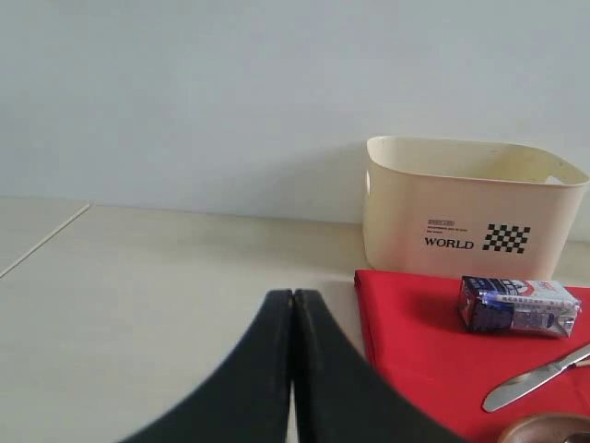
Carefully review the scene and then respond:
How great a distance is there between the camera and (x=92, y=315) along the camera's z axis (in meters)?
0.455

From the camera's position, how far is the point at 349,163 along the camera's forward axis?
64.3cm

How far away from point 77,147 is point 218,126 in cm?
21.0

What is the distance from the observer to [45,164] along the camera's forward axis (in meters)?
0.677

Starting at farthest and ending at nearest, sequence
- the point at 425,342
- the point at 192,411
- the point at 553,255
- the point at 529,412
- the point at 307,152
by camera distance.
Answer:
1. the point at 307,152
2. the point at 553,255
3. the point at 425,342
4. the point at 529,412
5. the point at 192,411

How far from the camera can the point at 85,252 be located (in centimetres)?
56.7

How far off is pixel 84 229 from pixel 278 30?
0.371 metres

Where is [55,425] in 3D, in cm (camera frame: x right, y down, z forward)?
(-17.4, 16.5, 33.6)

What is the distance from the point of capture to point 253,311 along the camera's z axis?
470 millimetres

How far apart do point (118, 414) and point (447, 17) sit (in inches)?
21.35

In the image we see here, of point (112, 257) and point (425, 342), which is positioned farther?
point (112, 257)

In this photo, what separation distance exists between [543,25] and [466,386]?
44.1 centimetres

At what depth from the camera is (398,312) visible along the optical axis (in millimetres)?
435

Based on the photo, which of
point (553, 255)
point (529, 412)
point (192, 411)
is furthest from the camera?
point (553, 255)

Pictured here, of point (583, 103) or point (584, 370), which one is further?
point (583, 103)

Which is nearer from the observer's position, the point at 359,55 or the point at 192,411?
the point at 192,411

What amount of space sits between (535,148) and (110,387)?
57.2 cm

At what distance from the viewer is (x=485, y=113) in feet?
1.976

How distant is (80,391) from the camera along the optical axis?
365mm

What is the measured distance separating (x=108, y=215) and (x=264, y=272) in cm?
27.5

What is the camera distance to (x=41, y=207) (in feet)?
2.238

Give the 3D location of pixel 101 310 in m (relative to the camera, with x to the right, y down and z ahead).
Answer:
(-0.193, 0.110, 0.462)

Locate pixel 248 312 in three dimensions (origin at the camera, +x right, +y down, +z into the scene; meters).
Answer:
(-0.046, 0.115, 0.468)
